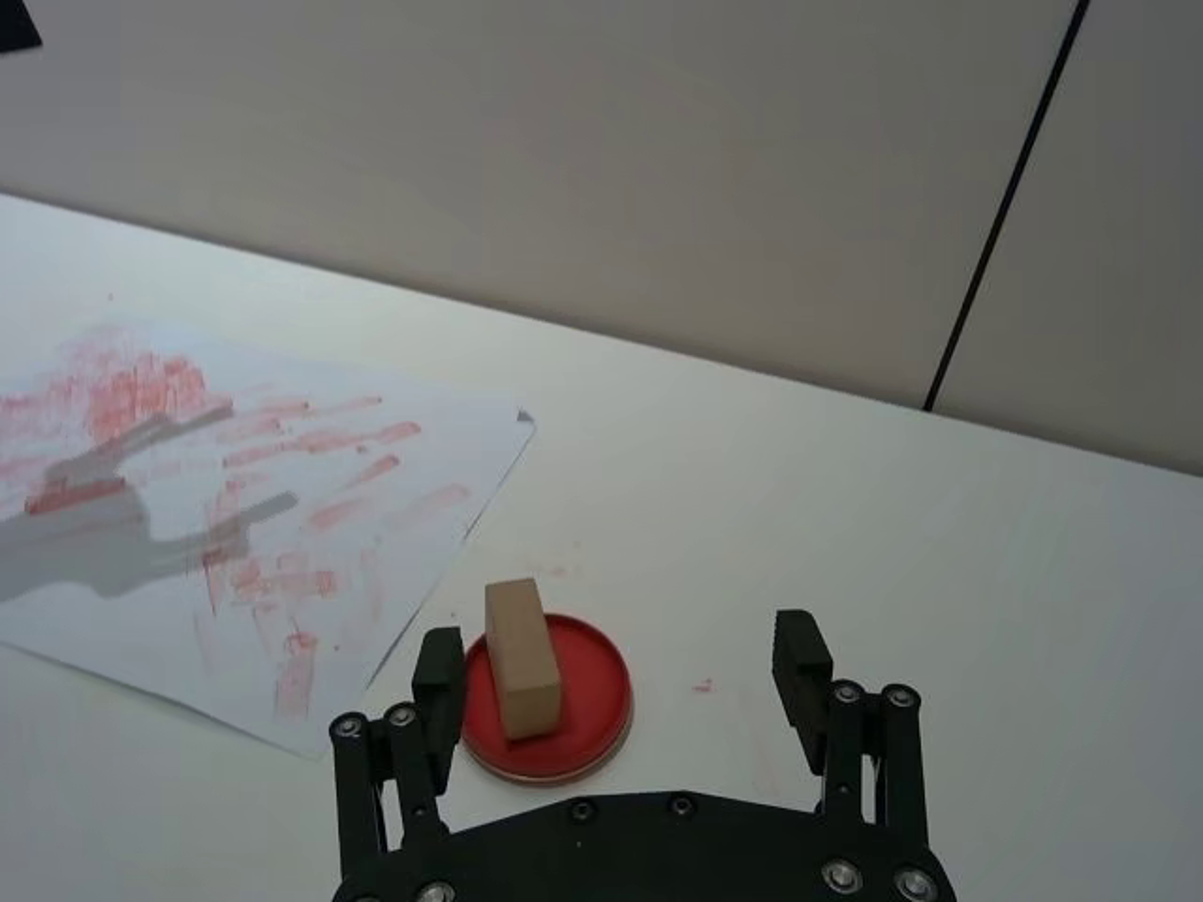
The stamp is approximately 0.8 inches in width.
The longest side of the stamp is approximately 2.1 inches.
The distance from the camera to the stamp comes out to 9.4 inches.
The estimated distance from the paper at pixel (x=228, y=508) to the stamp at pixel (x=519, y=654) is 7.3 inches.
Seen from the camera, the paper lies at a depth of 13.5 inches.
